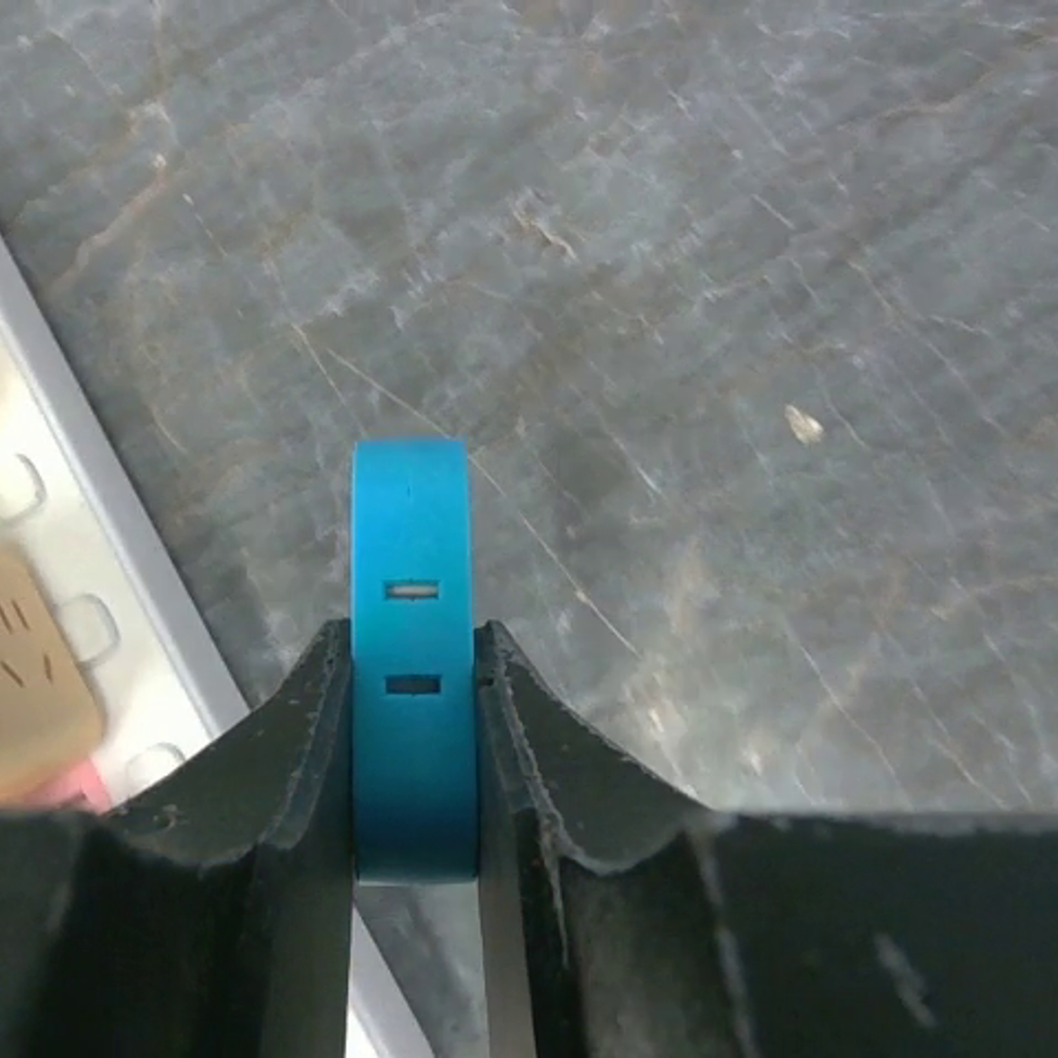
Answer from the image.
how long is the slim blue plastic plug actually, not in the image My estimate is 5.9 cm.
What's the minimum gripper opening that fits around the slim blue plastic plug? It's about 1.6 cm across.
Range to the white power strip? The white power strip sits about 24.1 cm away.
I want the one farther from the camera, the slim blue plastic plug or the marbled grey mat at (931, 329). The marbled grey mat is further away.
